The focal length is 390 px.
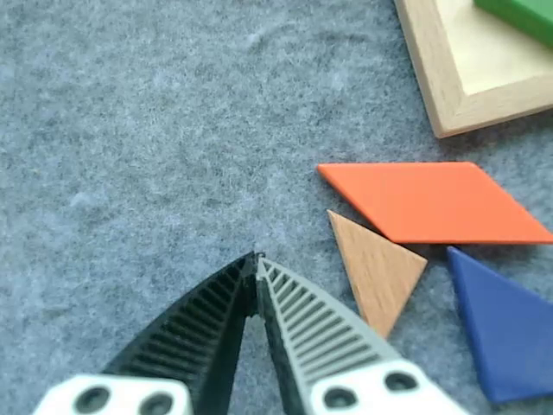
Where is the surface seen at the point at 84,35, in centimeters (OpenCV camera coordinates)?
(-7.3, -6.5, 14.8)

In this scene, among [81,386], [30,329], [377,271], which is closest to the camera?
[81,386]

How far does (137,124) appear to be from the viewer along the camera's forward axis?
0.468ft

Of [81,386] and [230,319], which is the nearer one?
[81,386]

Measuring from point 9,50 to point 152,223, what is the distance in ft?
0.30

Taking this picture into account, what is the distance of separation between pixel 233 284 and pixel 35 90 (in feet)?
0.36

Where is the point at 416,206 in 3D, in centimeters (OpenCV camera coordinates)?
(4.3, -0.1, 12.0)

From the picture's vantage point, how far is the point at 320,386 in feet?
0.24

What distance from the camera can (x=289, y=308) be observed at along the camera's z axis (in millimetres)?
101

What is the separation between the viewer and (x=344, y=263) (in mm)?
123

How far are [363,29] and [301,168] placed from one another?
0.171 feet

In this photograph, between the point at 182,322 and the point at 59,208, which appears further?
the point at 59,208

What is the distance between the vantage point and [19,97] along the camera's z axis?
0.492ft

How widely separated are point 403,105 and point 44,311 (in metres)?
0.15

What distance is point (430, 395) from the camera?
0.07 meters

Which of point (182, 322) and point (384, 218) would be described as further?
point (384, 218)

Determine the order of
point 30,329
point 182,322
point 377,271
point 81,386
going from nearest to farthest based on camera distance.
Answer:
point 81,386 → point 182,322 → point 377,271 → point 30,329

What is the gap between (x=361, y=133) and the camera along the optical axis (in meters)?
0.13

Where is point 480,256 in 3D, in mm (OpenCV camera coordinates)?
(65, 15, 125)

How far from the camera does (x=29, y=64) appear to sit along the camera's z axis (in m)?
0.15

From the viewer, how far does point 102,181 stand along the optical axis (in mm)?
143

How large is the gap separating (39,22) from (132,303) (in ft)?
0.38

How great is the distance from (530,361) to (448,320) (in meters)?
0.02
